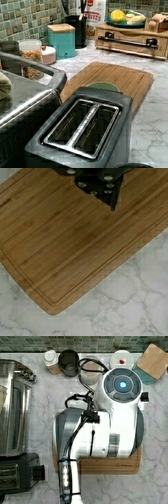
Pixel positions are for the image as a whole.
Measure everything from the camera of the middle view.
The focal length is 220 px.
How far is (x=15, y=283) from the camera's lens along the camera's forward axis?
47.2cm

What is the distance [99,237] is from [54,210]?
0.114 m

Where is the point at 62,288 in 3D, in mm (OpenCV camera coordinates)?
(-43, 73, 444)

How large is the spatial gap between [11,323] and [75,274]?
0.165 m

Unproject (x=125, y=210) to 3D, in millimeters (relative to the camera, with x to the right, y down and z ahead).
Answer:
(88, -90, 460)

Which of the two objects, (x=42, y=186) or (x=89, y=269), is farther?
(x=42, y=186)

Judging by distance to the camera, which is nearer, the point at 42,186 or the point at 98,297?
the point at 98,297

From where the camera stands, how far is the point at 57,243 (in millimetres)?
460

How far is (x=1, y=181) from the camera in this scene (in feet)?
1.645

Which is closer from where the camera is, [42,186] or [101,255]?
[101,255]

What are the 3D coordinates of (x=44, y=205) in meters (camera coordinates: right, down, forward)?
(-0.085, -0.101, 0.478)

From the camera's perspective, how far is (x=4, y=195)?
493mm

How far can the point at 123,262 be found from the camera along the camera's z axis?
44.9 cm

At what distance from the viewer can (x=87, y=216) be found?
465mm

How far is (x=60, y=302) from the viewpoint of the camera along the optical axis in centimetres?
44.2

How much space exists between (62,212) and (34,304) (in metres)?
0.203

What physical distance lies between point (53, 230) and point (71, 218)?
4.6 centimetres

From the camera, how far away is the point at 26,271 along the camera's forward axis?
455 millimetres

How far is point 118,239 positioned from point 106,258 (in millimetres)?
48

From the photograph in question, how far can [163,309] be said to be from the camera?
43.3 cm

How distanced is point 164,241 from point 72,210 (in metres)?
0.208
